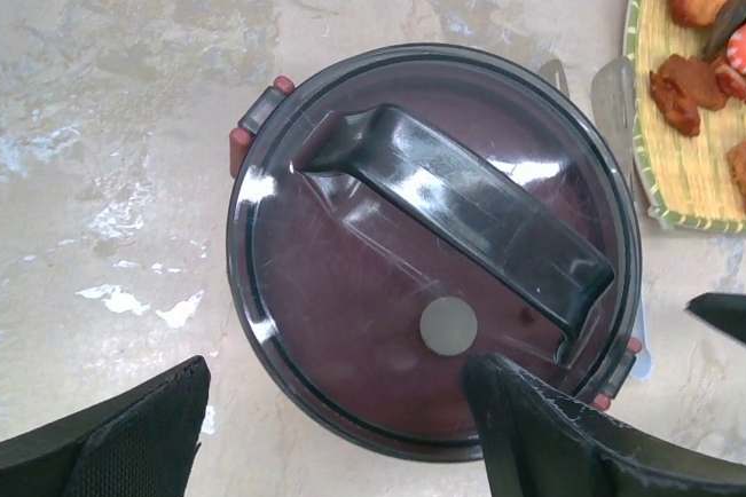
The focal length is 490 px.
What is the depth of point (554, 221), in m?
0.13
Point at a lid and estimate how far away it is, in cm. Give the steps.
Pixel: (408, 266)
Endpoints: (241, 320), (624, 183)
Span in the image = sqrt((624 - 241)**2 + (320 - 183)**2) = 407 px
True span ~ 13.6 cm
Depth = focal length * true span / span in the image = 490 * 13.6 / 407 = 16.4 cm
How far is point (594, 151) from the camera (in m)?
0.17
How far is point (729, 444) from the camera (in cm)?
38.2
